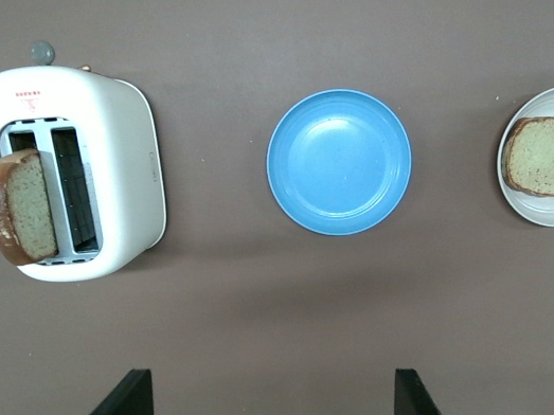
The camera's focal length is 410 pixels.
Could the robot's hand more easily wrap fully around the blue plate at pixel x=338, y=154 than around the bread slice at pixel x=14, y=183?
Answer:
no
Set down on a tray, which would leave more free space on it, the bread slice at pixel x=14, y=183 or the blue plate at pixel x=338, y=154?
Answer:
the bread slice
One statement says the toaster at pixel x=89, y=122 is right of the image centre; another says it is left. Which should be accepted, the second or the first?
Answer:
the second
